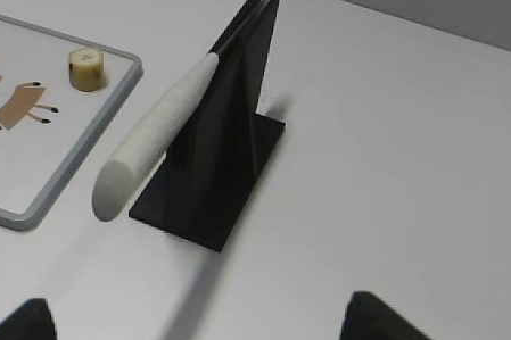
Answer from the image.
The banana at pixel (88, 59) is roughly 29 mm across.
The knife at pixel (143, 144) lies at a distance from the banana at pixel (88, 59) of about 254 mm.
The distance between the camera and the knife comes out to 270 mm.
